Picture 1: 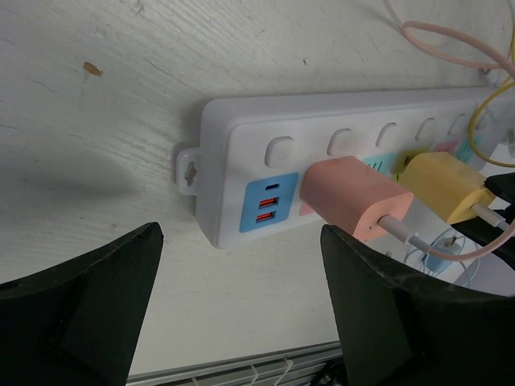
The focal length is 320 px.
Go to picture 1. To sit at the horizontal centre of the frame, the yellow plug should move left.
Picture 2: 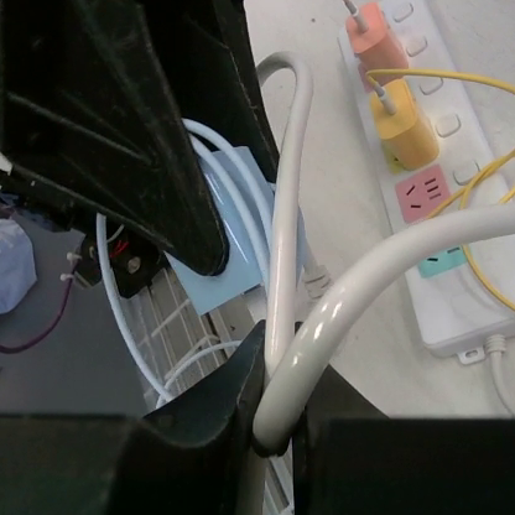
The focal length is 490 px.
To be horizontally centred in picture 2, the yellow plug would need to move left.
